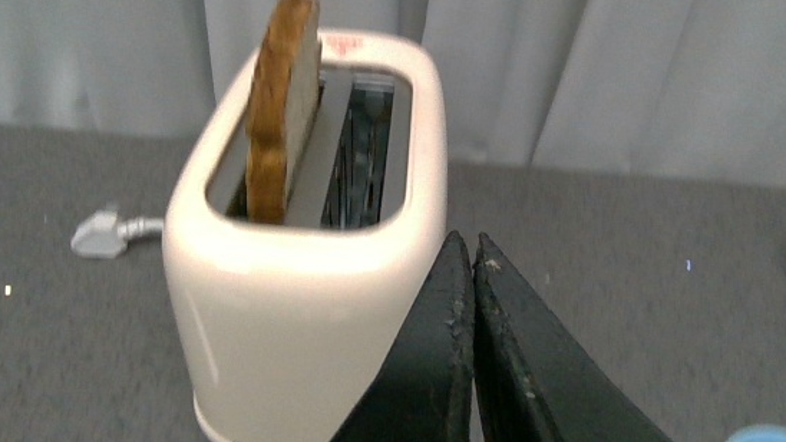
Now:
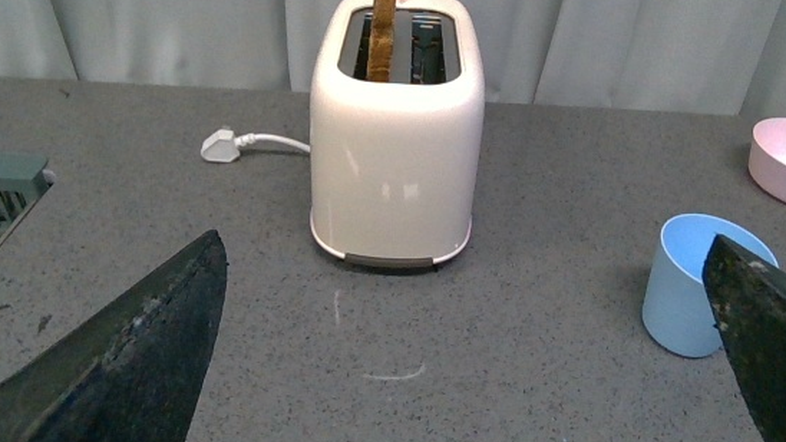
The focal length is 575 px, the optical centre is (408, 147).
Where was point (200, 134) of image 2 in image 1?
[84, 208]
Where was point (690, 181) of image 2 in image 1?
[736, 295]
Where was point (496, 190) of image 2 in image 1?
hidden
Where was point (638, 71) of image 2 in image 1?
[668, 130]
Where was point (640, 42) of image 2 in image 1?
[672, 95]
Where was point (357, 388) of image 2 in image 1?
out of view
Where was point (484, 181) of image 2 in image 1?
hidden
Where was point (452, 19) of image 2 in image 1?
[410, 85]
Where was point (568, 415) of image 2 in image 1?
out of view
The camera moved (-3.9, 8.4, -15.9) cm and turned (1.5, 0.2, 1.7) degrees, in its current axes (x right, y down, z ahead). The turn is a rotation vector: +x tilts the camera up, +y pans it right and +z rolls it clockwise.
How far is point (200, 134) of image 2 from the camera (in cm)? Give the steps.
Match in image 1: (84, 208)
Lens distortion: small
Without the rotation = (84, 208) rotated by (-1.5, -0.2, -1.7) degrees = (82, 233)
Parallax in x = 82 - 200 = -118 px
Pixels from centre = 82 - 408 = -326 px
Depth = (focal length × move right - pixels from centre × move ahead) / parallax = (575 × (-3.9) - (-326) × (-15.9)) / (-118) = (-2242.5 - 5183.4) / (-118) = -7425.9 / (-118) = 62.9 cm
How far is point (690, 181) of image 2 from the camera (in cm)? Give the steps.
Match in image 1: (736, 295)
Lens distortion: small
Without the rotation = (736, 295) rotated by (-1.5, -0.2, -1.7) degrees = (740, 301)
Parallax in y = 301 - 181 = 120 px
Pixels from centre = 301 - 147 = 154 px
Depth = (focal length × move down - pixels from centre × move ahead) / parallax = (575 × 8.4 - 154 × (-15.9)) / 120 = (4830 - (-2448.6)) / 120 = 7278.6 / 120 = 60.7 cm
